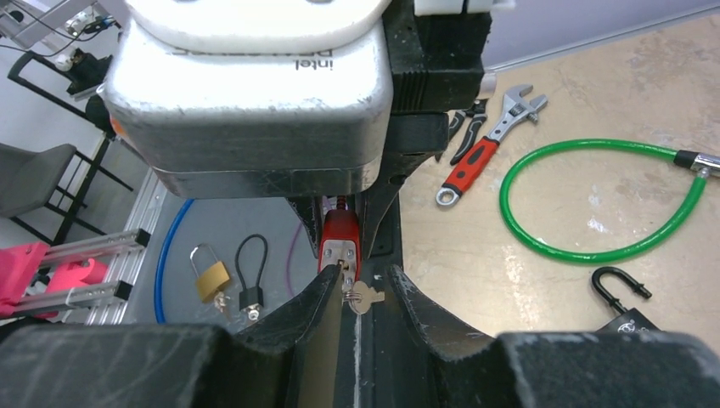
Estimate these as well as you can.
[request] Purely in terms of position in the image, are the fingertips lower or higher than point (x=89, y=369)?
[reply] higher
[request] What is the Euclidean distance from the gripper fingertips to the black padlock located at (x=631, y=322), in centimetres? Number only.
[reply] 35.7
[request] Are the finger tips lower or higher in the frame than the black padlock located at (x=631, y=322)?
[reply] higher
